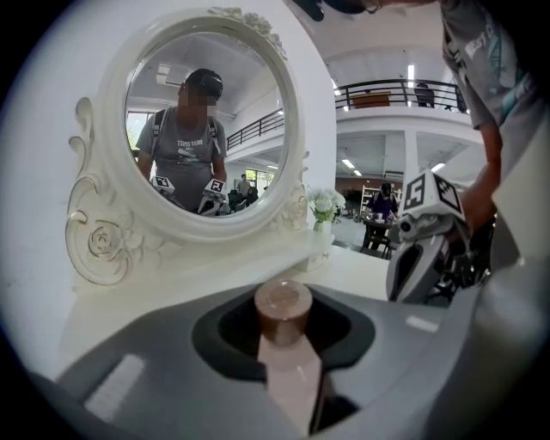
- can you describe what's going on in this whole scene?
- a gripper is in the foreground near a white vanity-style table with an ornate round mirror, and there's a small shiny copper-brown round object between its jaws. a person in a grey t-shirt stands at the table, partly visible on the right and reflected in the mirror, with a second gripper carrying black and white markers. behind them is a big indoor space with an upper railing, ceiling lights and other people.
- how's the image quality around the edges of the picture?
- it's a fisheye-style view that's curved and fades to black at the corners.
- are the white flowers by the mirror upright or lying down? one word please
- upright
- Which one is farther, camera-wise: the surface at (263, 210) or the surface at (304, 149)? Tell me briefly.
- The surface at (304, 149) is further away.
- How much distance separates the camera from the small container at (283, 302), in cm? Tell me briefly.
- 7.2cm or so.
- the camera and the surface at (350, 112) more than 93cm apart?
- yes
